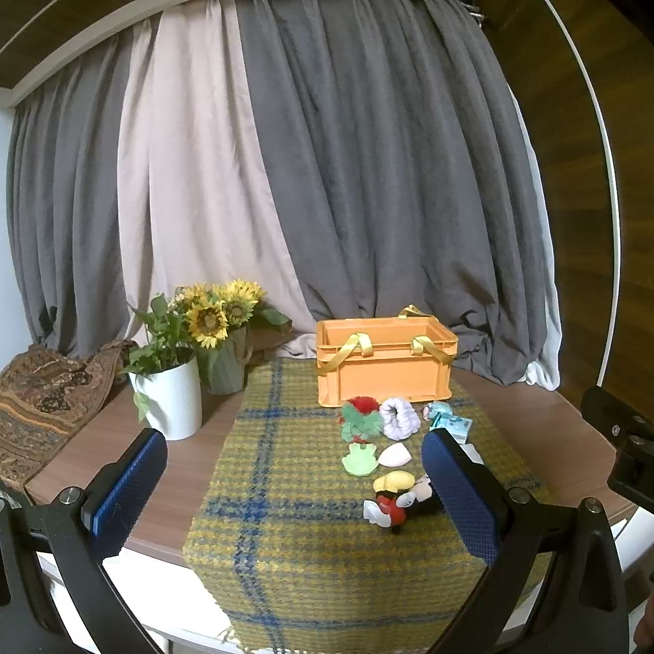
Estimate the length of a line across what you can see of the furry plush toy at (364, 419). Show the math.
True size ≈ 7.0 cm
Opposite edges: (341, 419), (382, 419)
Size in the image = 382 − 341 = 41 px
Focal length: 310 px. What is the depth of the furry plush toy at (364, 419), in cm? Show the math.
Depth = focal length × true size / size in the image = 310 × 7.0 / 41 = 52.9 cm
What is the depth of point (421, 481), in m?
0.339
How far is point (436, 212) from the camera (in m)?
0.654
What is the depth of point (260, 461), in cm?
48.7
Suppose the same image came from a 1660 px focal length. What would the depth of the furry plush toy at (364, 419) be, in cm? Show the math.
Depth = focal length × true size / size in the image = 1660 × 7.0 / 41 = 283.4 cm
